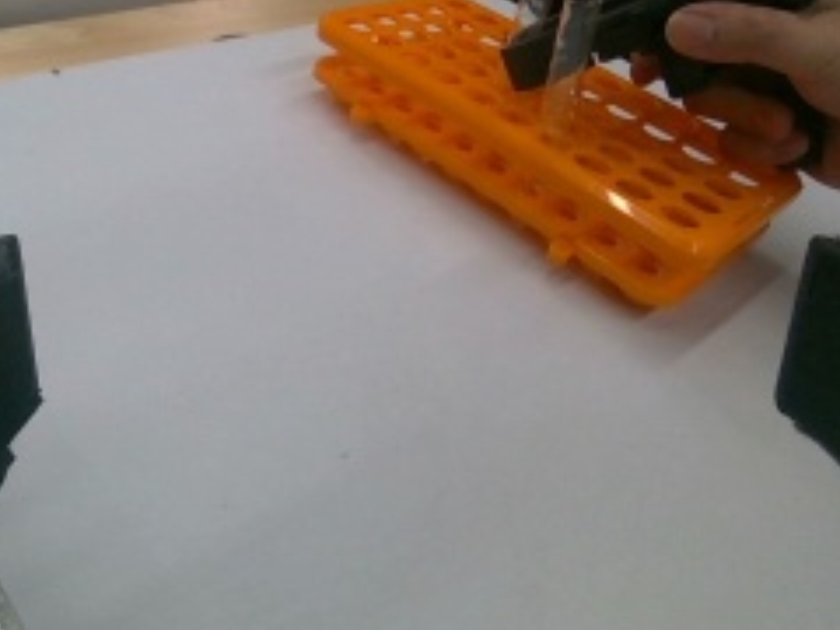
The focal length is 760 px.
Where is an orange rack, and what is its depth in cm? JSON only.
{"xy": [642, 208], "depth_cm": 32.6}
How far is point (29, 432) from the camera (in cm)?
24.4
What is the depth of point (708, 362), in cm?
33.1
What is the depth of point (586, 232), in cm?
35.1
